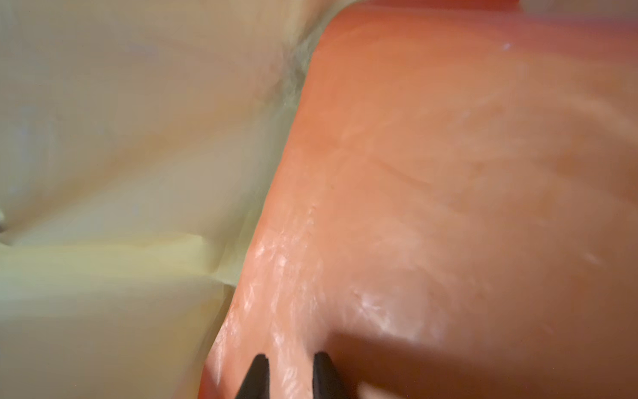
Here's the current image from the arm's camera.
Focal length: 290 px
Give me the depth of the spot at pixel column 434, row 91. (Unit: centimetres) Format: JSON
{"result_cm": 7.8}
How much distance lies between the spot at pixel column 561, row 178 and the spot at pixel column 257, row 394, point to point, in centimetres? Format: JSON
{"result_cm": 8.1}
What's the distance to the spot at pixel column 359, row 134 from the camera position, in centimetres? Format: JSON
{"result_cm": 9.9}
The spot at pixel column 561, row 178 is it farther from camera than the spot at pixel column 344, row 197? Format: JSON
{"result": false}
